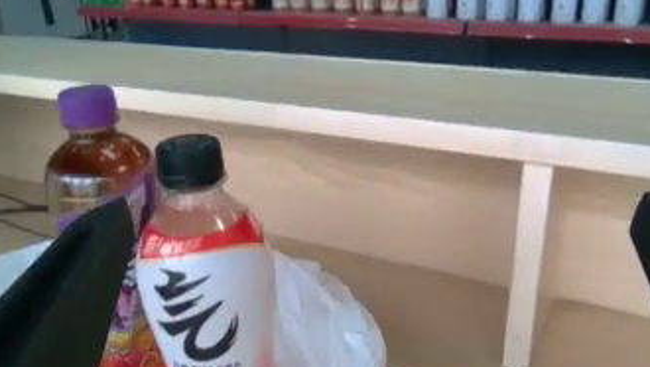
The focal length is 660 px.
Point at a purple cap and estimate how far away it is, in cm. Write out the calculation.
Location: (87, 103)
Endpoints: (58, 107), (117, 107)
Apparent size = 117 - 58 = 59 px
Physical size: about 3.1 cm
Distance = focal length * physical size / apparent size = 660 * 3.1 / 59 = 34.7 cm
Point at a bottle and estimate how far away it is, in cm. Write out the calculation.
Location: (205, 255)
Endpoints: (153, 330), (274, 300)
Apparent size = sqrt((274 - 153)^2 + (330 - 300)^2) = 125 px
Physical size: about 5.8 cm
Distance = focal length * physical size / apparent size = 660 * 5.8 / 125 = 30.6 cm
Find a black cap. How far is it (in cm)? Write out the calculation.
Location: (188, 154)
Endpoints: (156, 162), (223, 162)
Apparent size = 223 - 156 = 67 px
Physical size: about 2.9 cm
Distance = focal length * physical size / apparent size = 660 * 2.9 / 67 = 28.6 cm
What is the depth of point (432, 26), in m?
1.858
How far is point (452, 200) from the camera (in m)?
0.546
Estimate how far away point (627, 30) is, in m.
1.676
